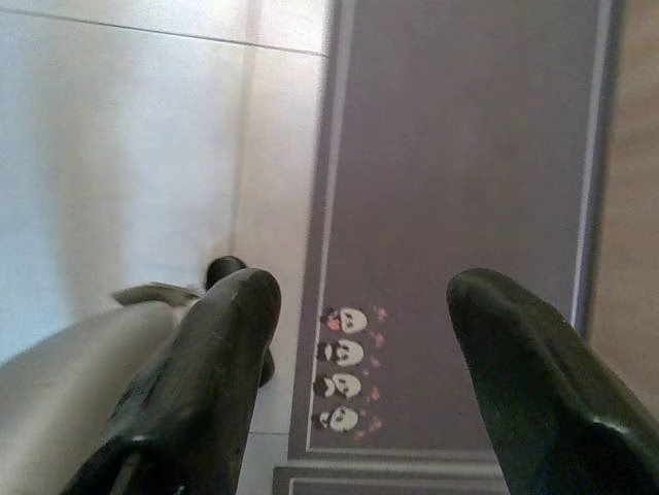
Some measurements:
Looking at this photo, what's the depth of the grey mat at (x=463, y=185)?
0.619 metres
